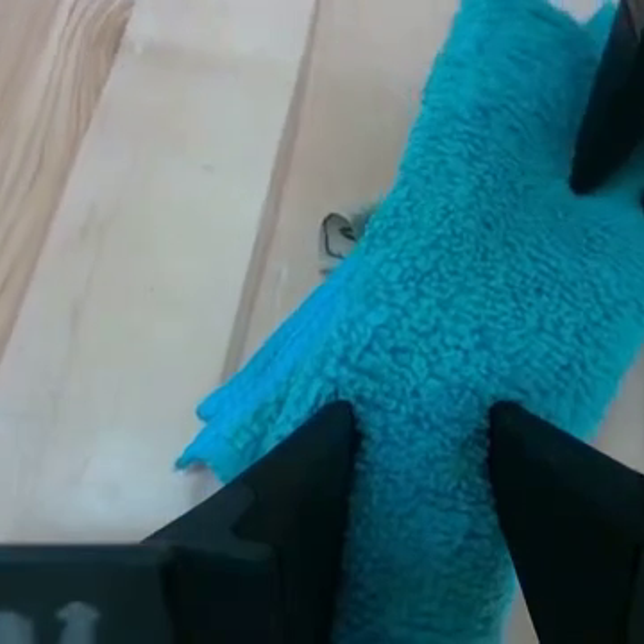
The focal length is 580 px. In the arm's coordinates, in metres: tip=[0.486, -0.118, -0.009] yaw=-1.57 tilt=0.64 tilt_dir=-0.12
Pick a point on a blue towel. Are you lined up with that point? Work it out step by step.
Blue towel: at (487, 305)
Going straight down, the gripper lands at: (412, 429)
Error right in the image ≈ 0.013 m
Error up in the image ≈ 0.022 m
Image right, in the arm's axes = (cos(yaw), sin(yaw)) = (cos(-1.57), sin(-1.57)) = (0.001, -1.000)
Image up, in the arm's axes = (-sin(yaw), cos(yaw)) = (1.000, 0.001)
Move = error right × image right + error up × image up = 0.013 × (0.001, -1.000) + 0.022 × (1.000, 0.001) = (0.022, -0.013) m
New position = tip + move = (0.486, -0.118) + (0.022, -0.013) = (0.508, -0.131) m
Length of the move = √(0.022² + (-0.013)²) = 0.026 m
Lined up (within 0.02 m)? 0.026 ≥ 0.02, so no
